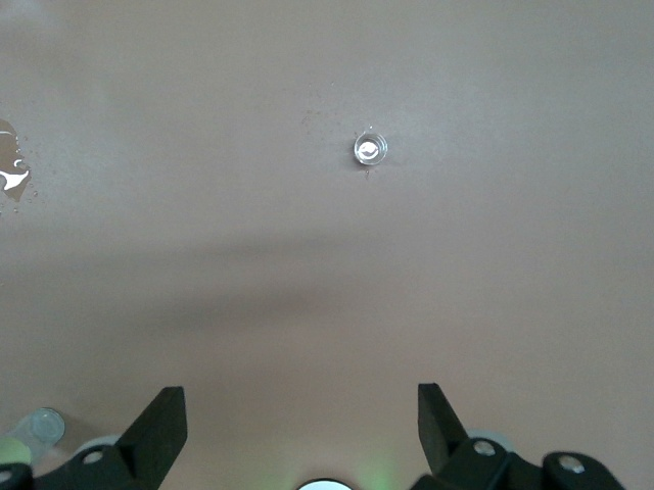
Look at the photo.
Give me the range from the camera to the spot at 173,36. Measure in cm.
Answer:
~61.2 cm
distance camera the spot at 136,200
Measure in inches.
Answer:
~25.9 in
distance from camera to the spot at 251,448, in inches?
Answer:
~28.9 in
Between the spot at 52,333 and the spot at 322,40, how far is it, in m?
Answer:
~0.686 m
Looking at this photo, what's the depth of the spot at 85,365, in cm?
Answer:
~71.2 cm
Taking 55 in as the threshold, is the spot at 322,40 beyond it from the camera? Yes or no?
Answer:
no
